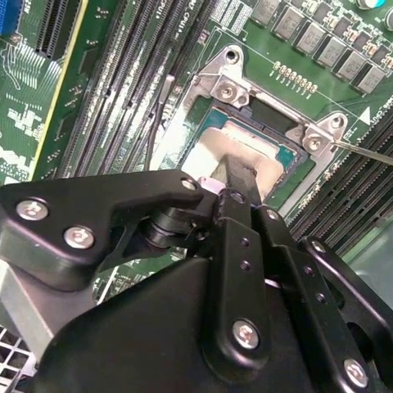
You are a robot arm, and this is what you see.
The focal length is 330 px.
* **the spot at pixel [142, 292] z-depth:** 7.0 cm
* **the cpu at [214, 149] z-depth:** 15.0 cm
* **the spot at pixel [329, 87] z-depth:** 13.9 cm
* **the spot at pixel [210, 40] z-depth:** 13.3 cm
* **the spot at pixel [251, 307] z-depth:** 7.0 cm
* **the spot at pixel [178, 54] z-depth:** 13.6 cm
